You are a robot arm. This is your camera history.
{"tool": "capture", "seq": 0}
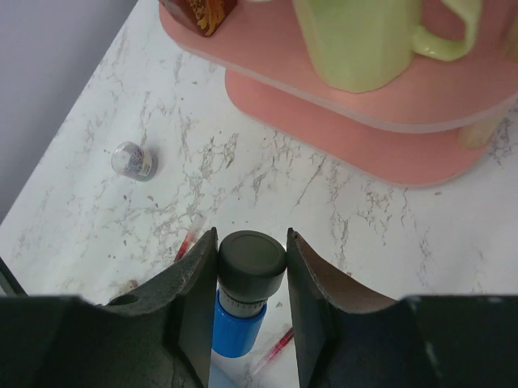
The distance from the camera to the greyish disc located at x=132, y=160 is 53.6 cm.
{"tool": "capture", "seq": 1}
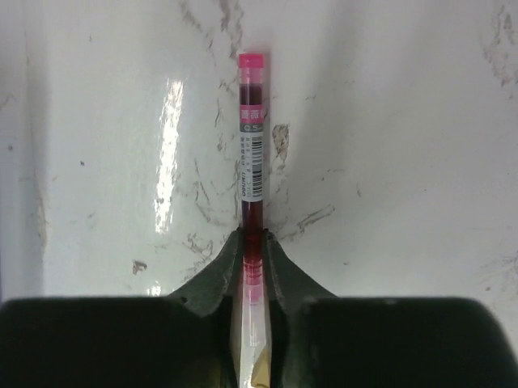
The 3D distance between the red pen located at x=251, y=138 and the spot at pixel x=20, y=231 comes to 13.5 cm.
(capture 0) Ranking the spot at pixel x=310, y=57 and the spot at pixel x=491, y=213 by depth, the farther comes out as the spot at pixel x=491, y=213.
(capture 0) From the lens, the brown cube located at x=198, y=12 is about 30.1 cm away.
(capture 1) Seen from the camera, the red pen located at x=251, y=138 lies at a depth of 12.9 cm.
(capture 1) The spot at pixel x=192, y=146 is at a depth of 13.9 cm.
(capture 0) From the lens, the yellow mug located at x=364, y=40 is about 20.3 cm away.
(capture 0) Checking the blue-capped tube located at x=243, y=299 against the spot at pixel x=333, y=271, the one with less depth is the spot at pixel x=333, y=271.
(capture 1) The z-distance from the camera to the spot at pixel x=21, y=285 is 18.0 cm.
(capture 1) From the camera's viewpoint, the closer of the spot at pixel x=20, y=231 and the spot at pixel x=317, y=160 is the spot at pixel x=317, y=160.
